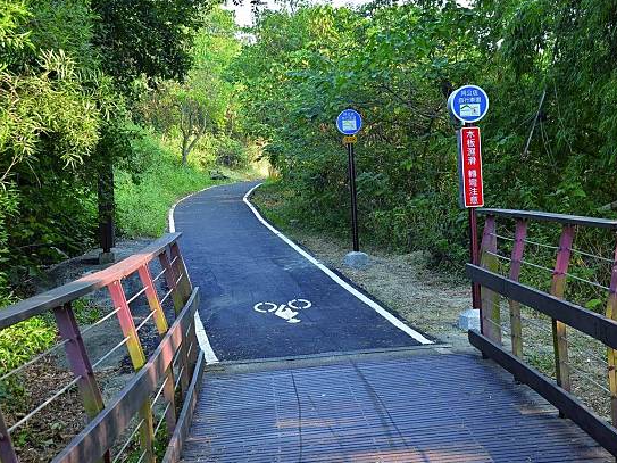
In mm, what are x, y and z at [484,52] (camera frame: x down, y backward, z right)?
(-3093, -11735, 3054)

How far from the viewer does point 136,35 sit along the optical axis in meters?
12.6

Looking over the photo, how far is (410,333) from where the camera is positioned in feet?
25.2

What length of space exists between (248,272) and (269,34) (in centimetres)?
1820

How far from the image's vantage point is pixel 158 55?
13.3 m

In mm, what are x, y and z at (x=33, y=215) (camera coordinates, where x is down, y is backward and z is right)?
(-225, -9686, -3883)

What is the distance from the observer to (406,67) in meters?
14.0

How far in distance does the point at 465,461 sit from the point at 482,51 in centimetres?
933

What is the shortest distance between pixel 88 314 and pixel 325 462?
6.79 metres

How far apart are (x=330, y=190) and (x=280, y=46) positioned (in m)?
11.8

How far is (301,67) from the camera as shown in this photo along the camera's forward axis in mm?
22631

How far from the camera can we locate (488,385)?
17.4 feet

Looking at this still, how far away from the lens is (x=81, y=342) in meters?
2.74

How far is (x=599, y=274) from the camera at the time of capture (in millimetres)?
9569

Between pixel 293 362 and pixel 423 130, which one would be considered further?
pixel 423 130

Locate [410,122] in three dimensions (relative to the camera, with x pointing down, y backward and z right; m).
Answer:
(-2.45, -15.21, 2.29)

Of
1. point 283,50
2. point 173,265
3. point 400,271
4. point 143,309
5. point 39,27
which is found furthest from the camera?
point 283,50

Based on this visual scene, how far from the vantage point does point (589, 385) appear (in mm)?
5873

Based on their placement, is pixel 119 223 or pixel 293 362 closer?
pixel 293 362

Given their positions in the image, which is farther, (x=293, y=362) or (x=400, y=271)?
(x=400, y=271)

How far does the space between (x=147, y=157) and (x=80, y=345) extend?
26.4 m

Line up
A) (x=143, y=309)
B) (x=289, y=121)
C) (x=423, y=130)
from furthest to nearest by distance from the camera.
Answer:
(x=289, y=121) > (x=423, y=130) > (x=143, y=309)

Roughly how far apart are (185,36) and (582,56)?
26.3 feet
